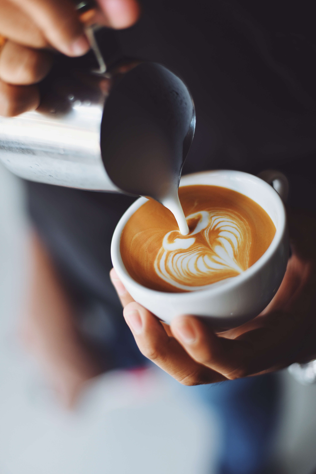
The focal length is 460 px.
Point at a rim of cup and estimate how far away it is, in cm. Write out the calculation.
Position in the image: (221, 283)
Endpoints: (113, 266), (285, 212)
Apparent size = √((285 − 113)² + (266 − 212)²) = 180 px
Real size ≈ 10.6 cm
Depth = focal length × real size / apparent size = 460 × 10.6 / 180 = 27.1 cm
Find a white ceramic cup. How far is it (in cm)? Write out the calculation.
Position in the image: (237, 288)
Endpoints: (160, 318), (286, 193)
Apparent size = √((286 − 160)² + (318 − 193)²) = 177 px
Real size ≈ 10.1 cm
Depth = focal length × real size / apparent size = 460 × 10.1 / 177 = 26.2 cm
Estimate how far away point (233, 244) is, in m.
0.30
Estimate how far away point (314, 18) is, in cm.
37.0
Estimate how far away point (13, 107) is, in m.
0.22
